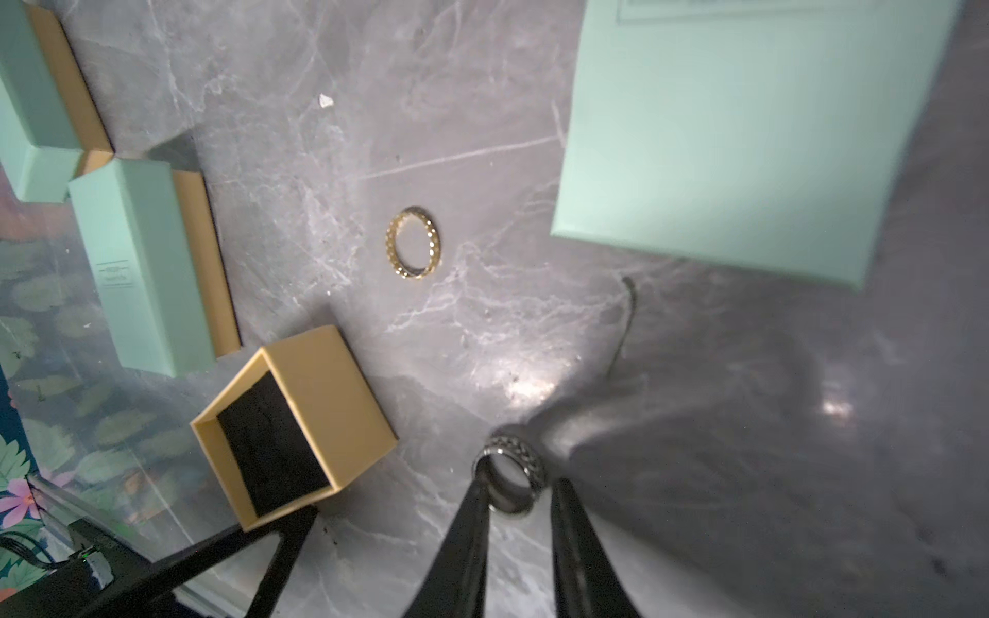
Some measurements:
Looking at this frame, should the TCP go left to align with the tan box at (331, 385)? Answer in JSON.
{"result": true}

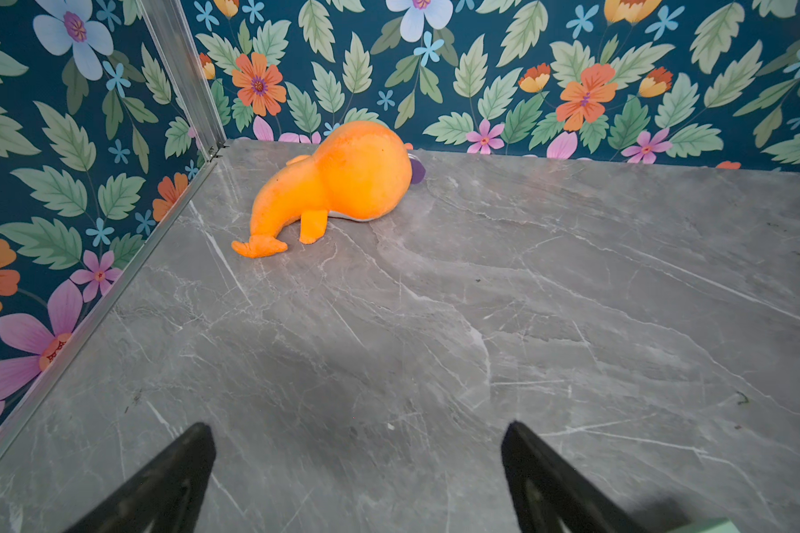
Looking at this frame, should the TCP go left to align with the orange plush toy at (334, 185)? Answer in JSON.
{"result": true}

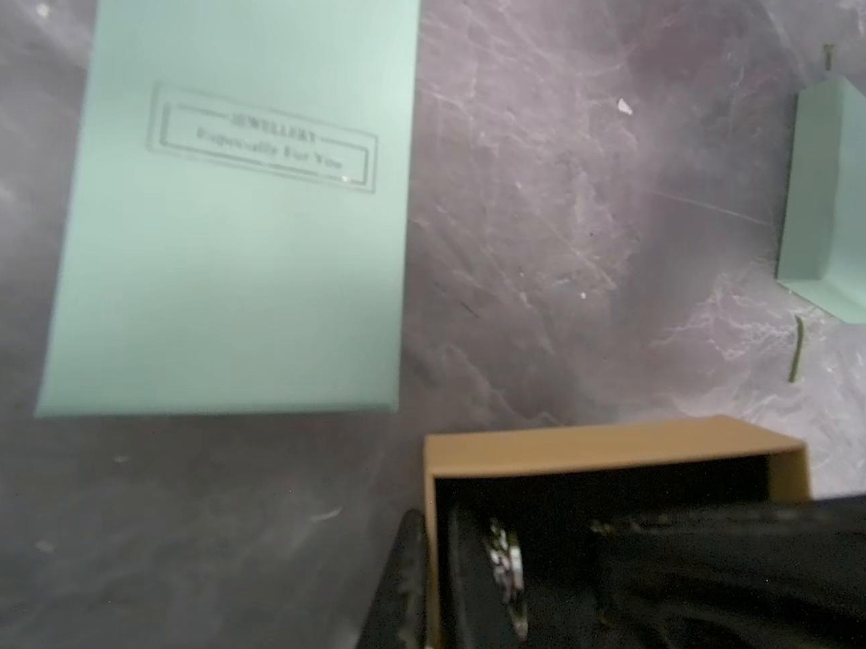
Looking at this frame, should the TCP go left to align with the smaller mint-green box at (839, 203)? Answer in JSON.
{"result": false}

